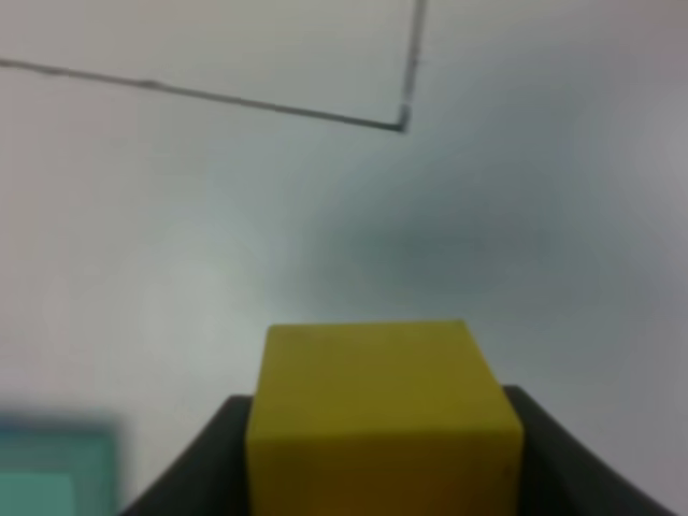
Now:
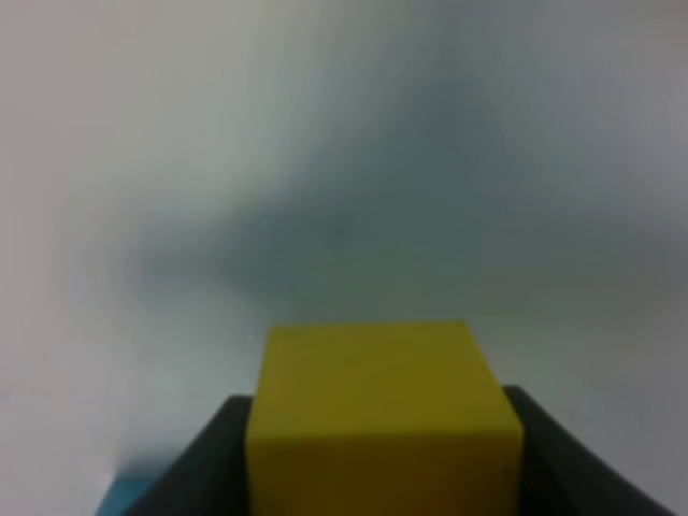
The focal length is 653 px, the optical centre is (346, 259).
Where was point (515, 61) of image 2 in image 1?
[191, 155]
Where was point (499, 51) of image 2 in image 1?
[180, 147]
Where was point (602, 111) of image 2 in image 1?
[248, 192]
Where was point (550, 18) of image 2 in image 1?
[213, 131]
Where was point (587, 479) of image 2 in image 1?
on the gripper
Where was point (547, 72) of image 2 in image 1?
[212, 164]
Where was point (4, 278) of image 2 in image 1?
out of view
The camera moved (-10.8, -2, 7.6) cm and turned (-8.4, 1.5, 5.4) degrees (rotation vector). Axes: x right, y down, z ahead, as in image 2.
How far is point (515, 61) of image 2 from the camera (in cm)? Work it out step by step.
Same point in image 1: (191, 155)
Lens distortion: small
With the camera's turn undone = (191, 155) rotated by (8.4, -1.5, -5.4) degrees = (153, 70)
Disparity in x = 153 - 515 = -362 px
Pixels from centre = 153 - 346 = -193 px
Depth = (focal length × move right - pixels from centre × move ahead) / disparity = (653 × (-10.8) - (-193) × 7.6) / (-362) = (-7052.4 - (-1466.8)) / (-362) = -5585.6 / (-362) = 15.4 cm
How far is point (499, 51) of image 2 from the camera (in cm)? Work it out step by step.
Same point in image 1: (180, 147)
Lens distortion: small
With the camera's turn undone = (180, 147) rotated by (8.4, -1.5, -5.4) degrees = (141, 62)
Disparity in x = 141 - 499 = -358 px
Pixels from centre = 141 - 346 = -205 px
Depth = (focal length × move right - pixels from centre × move ahead) / disparity = (653 × (-10.8) - (-205) × 7.6) / (-358) = (-7052.4 - (-1558)) / (-358) = -5494.4 / (-358) = 15.3 cm
